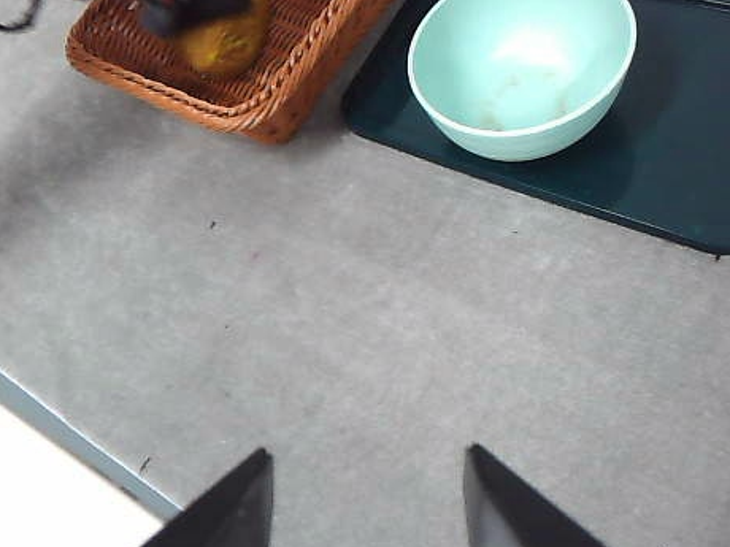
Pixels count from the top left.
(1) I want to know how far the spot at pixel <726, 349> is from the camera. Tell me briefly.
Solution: Close to 34.5 cm.
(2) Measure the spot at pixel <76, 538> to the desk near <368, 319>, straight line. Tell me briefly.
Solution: Somewhere around 20.5 cm.
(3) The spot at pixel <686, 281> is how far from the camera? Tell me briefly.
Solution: About 36.6 cm from the camera.
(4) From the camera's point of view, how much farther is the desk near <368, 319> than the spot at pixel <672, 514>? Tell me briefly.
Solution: I'd say 8.8 cm.
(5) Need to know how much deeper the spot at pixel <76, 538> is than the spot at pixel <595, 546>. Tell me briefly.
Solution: The spot at pixel <76, 538> sits 31.2 cm further back.
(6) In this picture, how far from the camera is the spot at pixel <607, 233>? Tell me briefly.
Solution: Maybe 39.1 cm.
